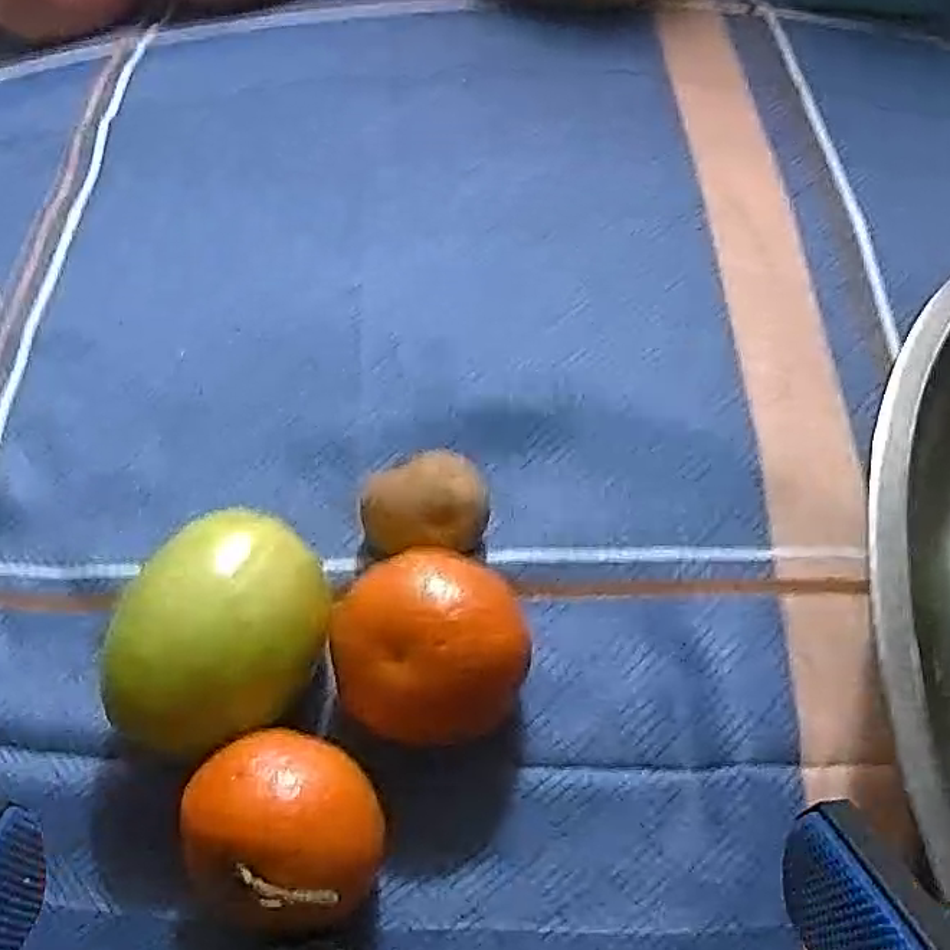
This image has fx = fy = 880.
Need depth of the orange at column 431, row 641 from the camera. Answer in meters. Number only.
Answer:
0.152
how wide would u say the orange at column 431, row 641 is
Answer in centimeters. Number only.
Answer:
3.6
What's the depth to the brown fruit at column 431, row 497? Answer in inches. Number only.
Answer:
6.9
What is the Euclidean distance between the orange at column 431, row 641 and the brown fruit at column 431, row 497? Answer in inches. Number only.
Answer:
1.4
